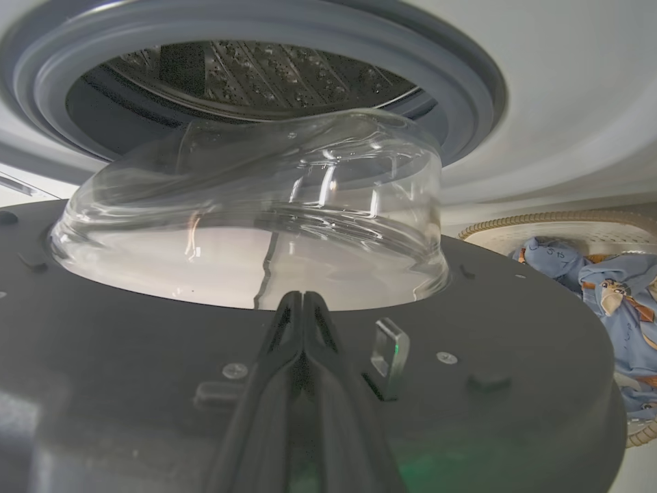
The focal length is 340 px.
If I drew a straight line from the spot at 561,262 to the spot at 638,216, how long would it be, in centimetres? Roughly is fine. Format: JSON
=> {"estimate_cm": 13}
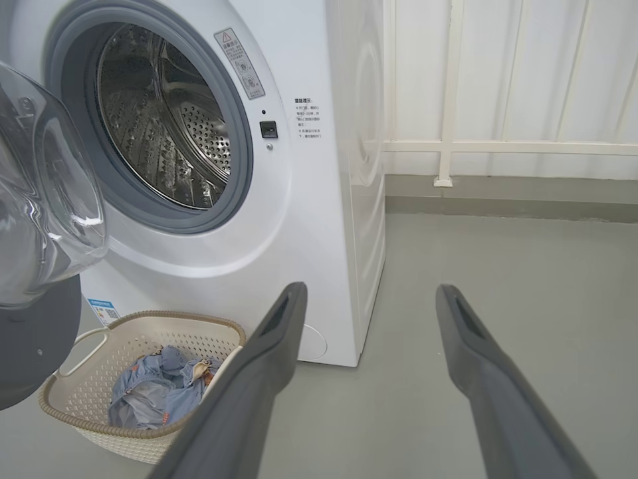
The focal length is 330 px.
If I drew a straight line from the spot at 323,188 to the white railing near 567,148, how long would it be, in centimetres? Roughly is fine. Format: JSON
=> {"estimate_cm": 101}
